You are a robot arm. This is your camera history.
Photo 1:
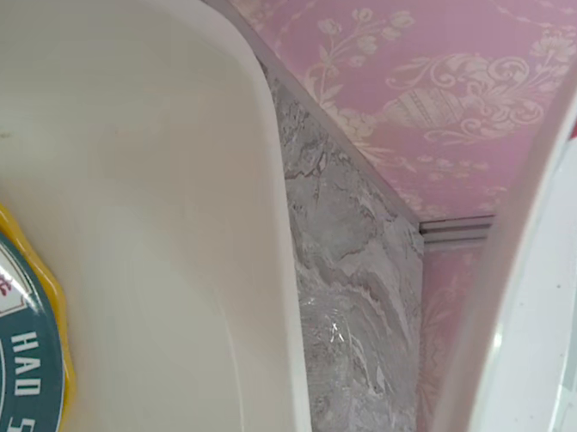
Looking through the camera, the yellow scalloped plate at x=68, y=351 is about 33.8 centimeters away.
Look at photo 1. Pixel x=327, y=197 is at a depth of 69.3 centimeters.
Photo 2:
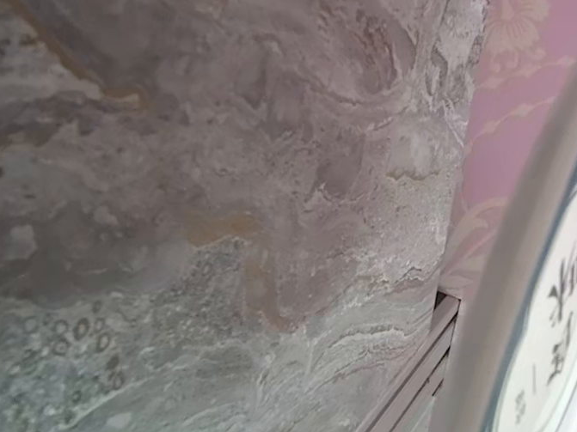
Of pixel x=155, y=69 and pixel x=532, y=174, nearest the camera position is pixel x=532, y=174.
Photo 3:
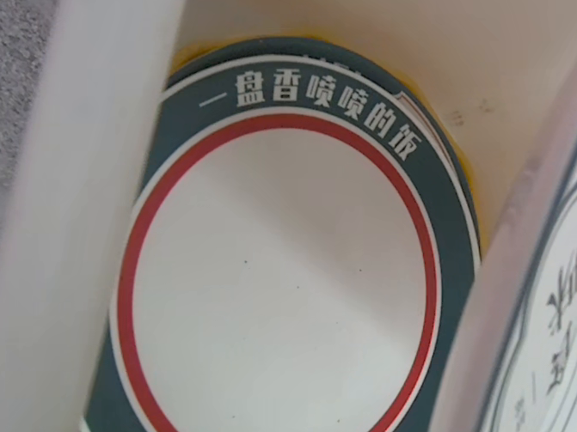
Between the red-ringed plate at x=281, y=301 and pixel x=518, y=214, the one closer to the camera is pixel x=518, y=214.
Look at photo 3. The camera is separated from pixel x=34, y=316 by 7.6 centimeters.
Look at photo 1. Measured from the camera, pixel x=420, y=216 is 97.7 centimeters away.
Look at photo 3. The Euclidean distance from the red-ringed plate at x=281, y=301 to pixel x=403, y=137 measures 8.7 centimeters.
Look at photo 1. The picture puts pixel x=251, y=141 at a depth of 28.4 centimeters.
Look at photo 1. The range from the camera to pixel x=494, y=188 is 85.4 centimeters.
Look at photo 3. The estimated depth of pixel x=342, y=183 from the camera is 25.1 centimeters.
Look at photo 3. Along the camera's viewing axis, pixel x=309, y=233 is 24.3 centimeters out.
